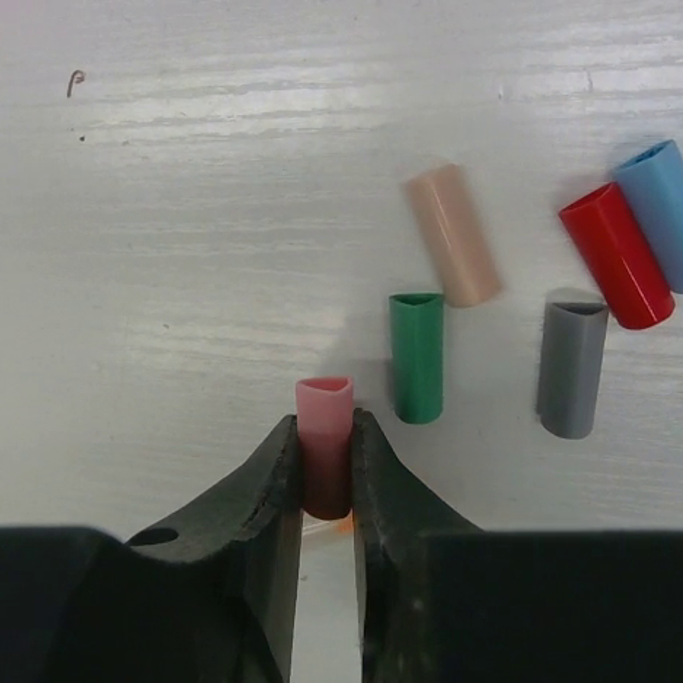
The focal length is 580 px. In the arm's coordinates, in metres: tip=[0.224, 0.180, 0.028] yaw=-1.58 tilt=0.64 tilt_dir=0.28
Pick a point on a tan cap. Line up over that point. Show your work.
Tan cap: pixel (439, 195)
Spot straight below the gripper: (328, 427)
Offset right in the picture ~ 0.027 m
Offset up in the picture ~ 0.057 m
Picture right, in the arm's axes = (cos(yaw), sin(yaw)) = (cos(-1.58), sin(-1.58)) = (-0.009, -1.000)
Picture up, in the arm's axes = (-sin(yaw), cos(yaw)) = (1.000, -0.009)
Move = offset right * picture right + offset up * picture up = 0.027 * (-0.009, -1.000) + 0.057 * (1.000, -0.009) = (0.057, -0.028) m
Goal = tip + move = (0.224, 0.180) + (0.057, -0.028) = (0.281, 0.152) m
Length of the move = sqrt(0.057**2 + (-0.028)**2) = 0.064 m
Lined up to begin with (within 0.02 m)? 0.064 >= 0.02, so no
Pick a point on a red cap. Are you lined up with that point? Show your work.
Red cap: pixel (600, 224)
Spot straight below the gripper: (328, 427)
Offset right in the picture ~ 0.061 m
Offset up in the picture ~ 0.052 m
Picture right, in the arm's axes = (cos(yaw), sin(yaw)) = (cos(-1.58), sin(-1.58)) = (-0.009, -1.000)
Picture up, in the arm's axes = (-sin(yaw), cos(yaw)) = (1.000, -0.009)
Move = offset right * picture right + offset up * picture up = 0.061 * (-0.009, -1.000) + 0.052 * (1.000, -0.009) = (0.051, -0.061) m
Goal = tip + move = (0.224, 0.180) + (0.051, -0.061) = (0.275, 0.119) m
Length of the move = sqrt(0.051**2 + (-0.061)**2) = 0.080 m
Lined up (within 0.02 m)? 0.080 >= 0.02, so no
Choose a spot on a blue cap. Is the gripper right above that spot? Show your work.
Blue cap: pixel (656, 181)
Spot straight below the gripper: (328, 427)
Offset right in the picture ~ 0.070 m
Offset up in the picture ~ 0.060 m
Picture right, in the arm's axes = (cos(yaw), sin(yaw)) = (cos(-1.58), sin(-1.58)) = (-0.009, -1.000)
Picture up, in the arm's axes = (-sin(yaw), cos(yaw)) = (1.000, -0.009)
Move = offset right * picture right + offset up * picture up = 0.070 * (-0.009, -1.000) + 0.060 * (1.000, -0.009) = (0.059, -0.071) m
Goal = tip + move = (0.224, 0.180) + (0.059, -0.071) = (0.283, 0.109) m
Length of the move = sqrt(0.059**2 + (-0.071)**2) = 0.092 m
Lined up (within 0.02 m)? 0.092 >= 0.02, so no
